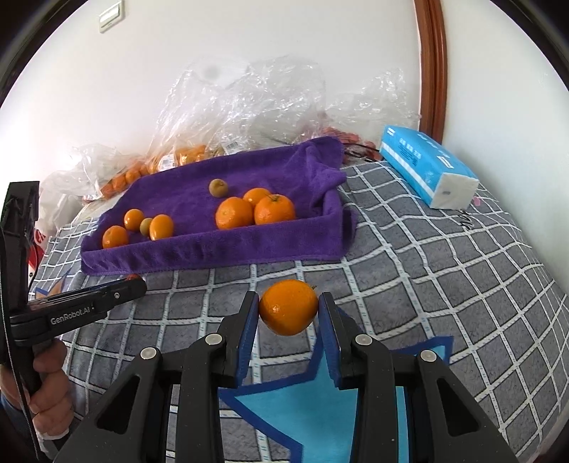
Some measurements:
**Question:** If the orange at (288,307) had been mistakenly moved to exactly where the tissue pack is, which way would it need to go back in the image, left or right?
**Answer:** left

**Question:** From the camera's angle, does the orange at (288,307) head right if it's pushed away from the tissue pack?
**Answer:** no

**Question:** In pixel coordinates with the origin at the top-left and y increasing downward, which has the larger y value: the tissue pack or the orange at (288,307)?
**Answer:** the orange

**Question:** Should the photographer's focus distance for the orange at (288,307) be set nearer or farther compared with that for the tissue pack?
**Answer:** nearer

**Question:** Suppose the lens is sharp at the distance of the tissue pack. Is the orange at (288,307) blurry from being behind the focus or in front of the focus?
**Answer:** in front of the focus

